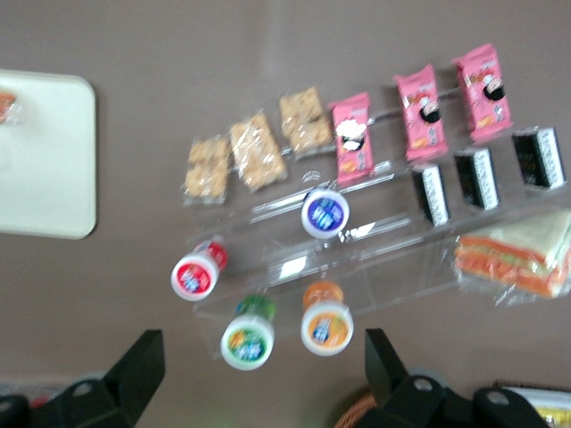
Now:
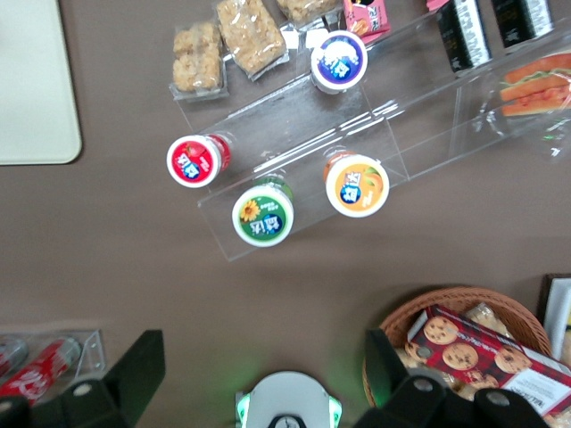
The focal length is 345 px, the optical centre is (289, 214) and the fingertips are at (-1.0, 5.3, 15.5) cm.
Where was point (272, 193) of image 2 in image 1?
[258, 326]
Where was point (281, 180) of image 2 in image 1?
[267, 297]
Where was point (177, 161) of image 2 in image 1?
[180, 277]
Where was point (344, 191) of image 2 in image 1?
[316, 330]
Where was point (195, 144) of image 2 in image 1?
[198, 265]
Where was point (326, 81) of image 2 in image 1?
[313, 228]
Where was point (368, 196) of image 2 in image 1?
[335, 337]
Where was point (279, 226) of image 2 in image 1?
[261, 351]
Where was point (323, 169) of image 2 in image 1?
[303, 292]
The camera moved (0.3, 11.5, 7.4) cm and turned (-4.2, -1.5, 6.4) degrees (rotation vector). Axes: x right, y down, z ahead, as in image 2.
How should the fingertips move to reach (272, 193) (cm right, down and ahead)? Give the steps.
Same point in image 1: (258, 326)
Lens distortion: small
Without the rotation = (258, 326) rotated by (4.2, 1.5, -6.4) degrees = (279, 301)
Disparity in y = 301 - 193 = 108 px
Pixels from centre = 301 - 214 = 87 px
Depth = (focal length * move down - pixels from centre * move ahead) / disparity = (345 * 11.5 - 87 * 7.4) / 108 = (3967.5 - 643.8) / 108 = 3323.7 / 108 = 30.8 cm
Right of the camera = (x - centre x) * depth / focal length = (272 - 289) * 30.8 / 345 = -1.5 cm
Down from the camera = (y - centre y) * depth / focal length = (193 - 214) * 30.8 / 345 = -1.9 cm
Offset = (right, down, depth) - fingertips = (-1.5, -1.9, 30.8) - (-1.0, 5.3, 15.5) = (-0.5, -7.2, 15.3) cm
Between the fingers? no
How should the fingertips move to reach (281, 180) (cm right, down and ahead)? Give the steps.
Same point in image 1: (267, 297)
Lens distortion: small
Without the rotation = (267, 297) rotated by (4.2, 1.5, -6.4) degrees = (284, 272)
Disparity in y = 272 - 180 = 92 px
Pixels from centre = 272 - 214 = 58 px
Depth = (focal length * move down - pixels from centre * move ahead) / disparity = (345 * 11.5 - 58 * 7.4) / 92 = (3967.5 - 429.2) / 92 = 3538.3 / 92 = 38.5 cm
Right of the camera = (x - centre x) * depth / focal length = (281 - 289) * 38.5 / 345 = -0.9 cm
Down from the camera = (y - centre y) * depth / focal length = (180 - 214) * 38.5 / 345 = -3.8 cm
Offset = (right, down, depth) - fingertips = (-0.9, -3.8, 38.5) - (-1.0, 5.3, 15.5) = (0.1, -9.1, 23.0) cm
Between the fingers? no
